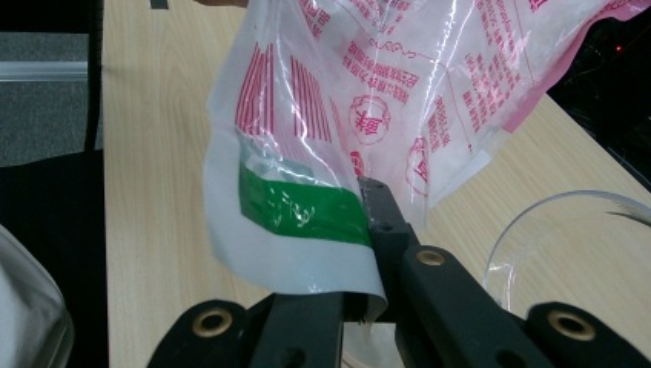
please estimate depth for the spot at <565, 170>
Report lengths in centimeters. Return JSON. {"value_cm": 41.0}
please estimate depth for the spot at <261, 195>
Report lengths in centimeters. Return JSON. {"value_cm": 7.6}
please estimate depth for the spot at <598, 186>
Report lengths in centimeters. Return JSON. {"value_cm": 40.7}
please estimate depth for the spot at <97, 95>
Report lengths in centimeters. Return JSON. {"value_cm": 34.3}
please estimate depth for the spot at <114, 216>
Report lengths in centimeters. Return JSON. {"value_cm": 25.2}
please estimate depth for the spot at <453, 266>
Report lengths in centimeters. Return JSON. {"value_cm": 7.2}
